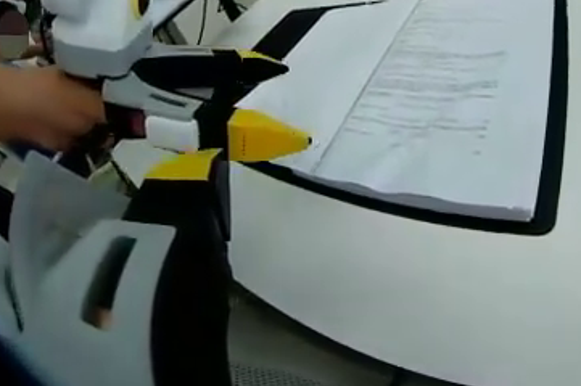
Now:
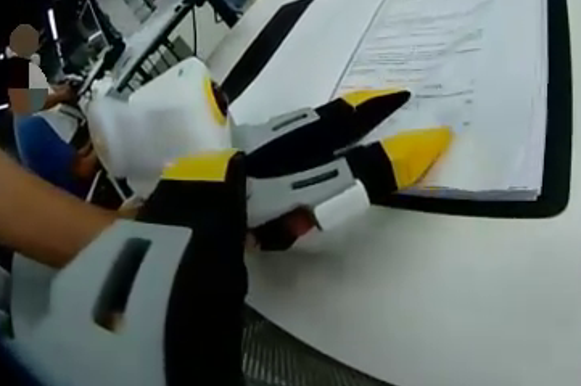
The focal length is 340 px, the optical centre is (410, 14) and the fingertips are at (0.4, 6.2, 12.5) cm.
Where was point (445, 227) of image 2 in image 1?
[450, 237]
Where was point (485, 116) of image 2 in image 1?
[494, 149]
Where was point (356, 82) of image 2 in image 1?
[373, 102]
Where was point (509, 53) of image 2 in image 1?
[519, 102]
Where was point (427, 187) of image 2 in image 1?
[438, 202]
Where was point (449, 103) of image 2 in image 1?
[463, 136]
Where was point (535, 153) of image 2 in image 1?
[532, 182]
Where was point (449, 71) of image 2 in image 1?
[464, 108]
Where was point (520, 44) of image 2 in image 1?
[527, 93]
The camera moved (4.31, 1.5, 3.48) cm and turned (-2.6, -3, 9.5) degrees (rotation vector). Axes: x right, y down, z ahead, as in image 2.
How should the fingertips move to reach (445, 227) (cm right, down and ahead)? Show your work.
In image 1: (450, 237)
Lens distortion: too large to triangulate
Depth by eye ≈ 16.3 cm
Right of the camera ≈ 1.9 cm
Down from the camera ≈ 12.0 cm
From the fingertips = (right, down, depth) - fingertips = (1.9, 12.0, 16.3) - (0.4, 6.2, 12.5) = (1.5, 5.8, 3.8) cm
Is that point where the fingertips would close? no
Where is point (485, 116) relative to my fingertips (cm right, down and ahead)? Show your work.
In image 1: (494, 149)
Lens distortion: too large to triangulate
Depth by eye ≈ 19.9 cm
Right of the camera ≈ 4.6 cm
Down from the camera ≈ 6.3 cm
From the fingertips = (right, down, depth) - fingertips = (4.6, 6.3, 19.9) - (0.4, 6.2, 12.5) = (4.2, 0.1, 7.4) cm
Is that point where the fingertips would close? no
